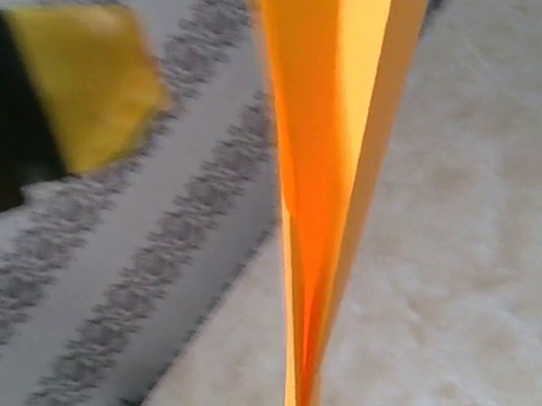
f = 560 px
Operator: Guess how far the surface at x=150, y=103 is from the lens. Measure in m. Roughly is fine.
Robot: That's 0.18 m.
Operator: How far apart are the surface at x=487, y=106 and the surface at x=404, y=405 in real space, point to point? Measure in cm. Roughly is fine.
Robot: The distance is about 32 cm.
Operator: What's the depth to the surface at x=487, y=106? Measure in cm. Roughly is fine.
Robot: I'd say 58 cm.
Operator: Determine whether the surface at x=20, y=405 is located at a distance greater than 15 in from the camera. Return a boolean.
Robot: true
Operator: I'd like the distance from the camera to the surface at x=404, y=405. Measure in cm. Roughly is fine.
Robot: 43 cm or so.
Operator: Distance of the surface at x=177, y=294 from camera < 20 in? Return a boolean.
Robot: false
